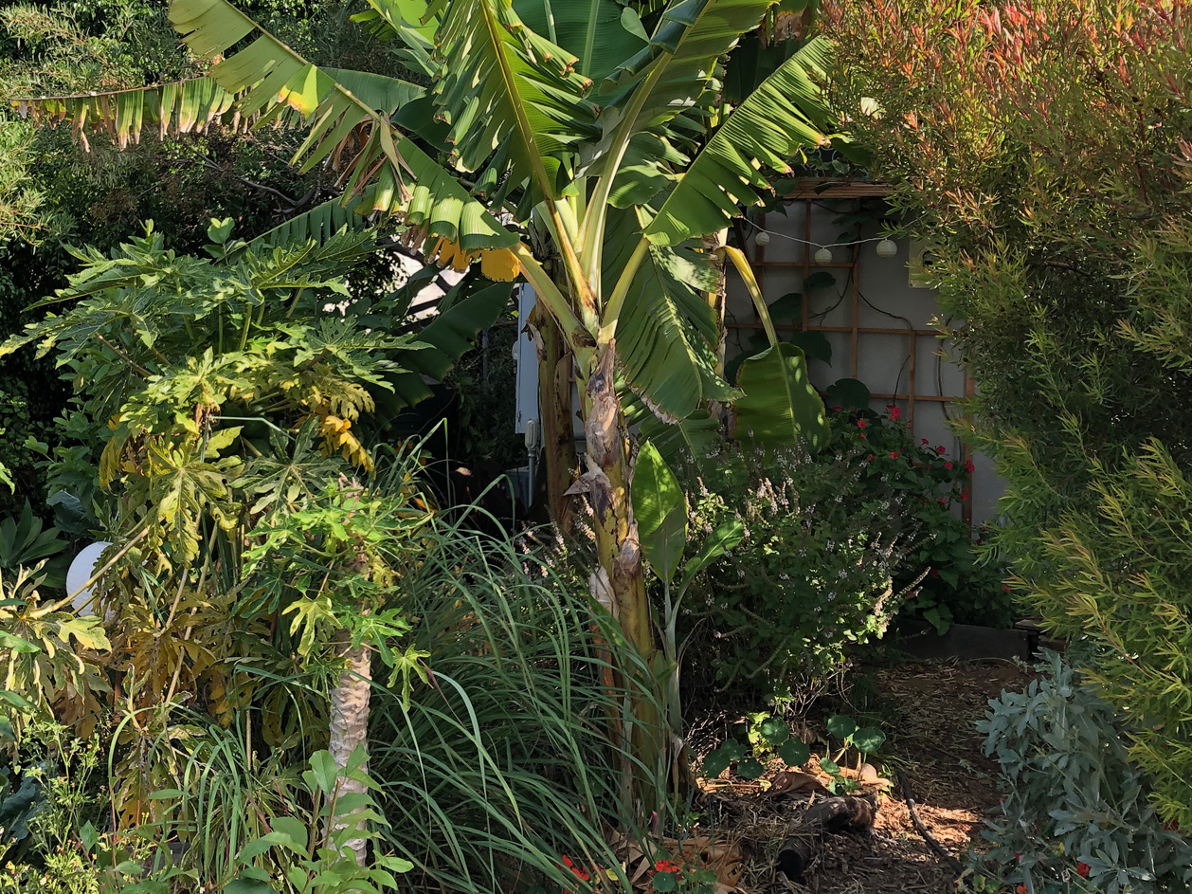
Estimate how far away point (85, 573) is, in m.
5.137
